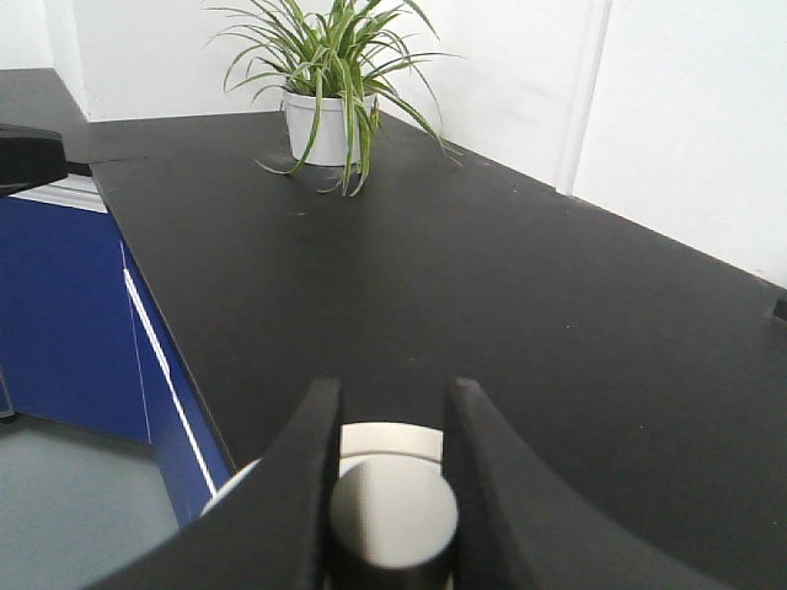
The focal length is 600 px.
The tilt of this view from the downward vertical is 60°.
